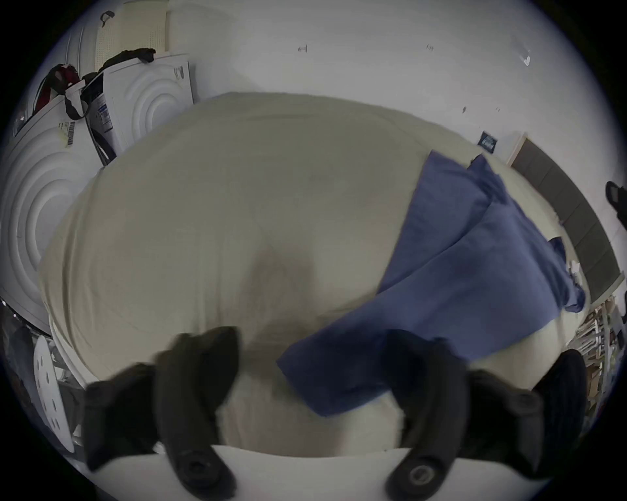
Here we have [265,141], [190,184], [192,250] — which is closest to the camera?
[192,250]

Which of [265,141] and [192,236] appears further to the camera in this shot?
[265,141]

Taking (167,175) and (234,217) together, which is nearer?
(234,217)

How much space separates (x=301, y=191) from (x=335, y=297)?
12.2 centimetres

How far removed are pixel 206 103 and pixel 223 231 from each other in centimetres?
77.6

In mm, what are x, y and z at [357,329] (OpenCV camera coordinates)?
(31, 56, 123)

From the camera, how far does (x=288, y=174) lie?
0.21 metres

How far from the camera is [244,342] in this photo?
11.1cm

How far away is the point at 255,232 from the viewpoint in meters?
0.16

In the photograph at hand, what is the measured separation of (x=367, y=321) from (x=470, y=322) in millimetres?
115

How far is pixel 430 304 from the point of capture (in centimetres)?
14.0

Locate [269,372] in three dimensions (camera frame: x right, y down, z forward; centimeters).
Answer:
(-2.9, 8.0, 10.2)

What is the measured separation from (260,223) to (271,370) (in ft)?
0.41

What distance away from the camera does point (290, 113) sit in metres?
0.39

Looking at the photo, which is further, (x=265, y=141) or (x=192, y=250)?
(x=265, y=141)

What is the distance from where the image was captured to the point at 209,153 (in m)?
0.24

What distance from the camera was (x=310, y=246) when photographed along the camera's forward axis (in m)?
0.16

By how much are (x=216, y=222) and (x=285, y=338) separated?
0.13 m

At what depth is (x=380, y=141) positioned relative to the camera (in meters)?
0.32

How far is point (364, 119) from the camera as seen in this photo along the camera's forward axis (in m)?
0.42

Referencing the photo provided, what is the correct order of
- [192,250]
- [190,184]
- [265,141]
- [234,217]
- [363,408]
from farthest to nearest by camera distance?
[265,141] > [190,184] > [234,217] > [192,250] > [363,408]

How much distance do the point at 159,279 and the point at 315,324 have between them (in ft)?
0.47

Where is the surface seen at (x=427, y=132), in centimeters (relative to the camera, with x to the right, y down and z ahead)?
(40.1, -41.9, 48.3)
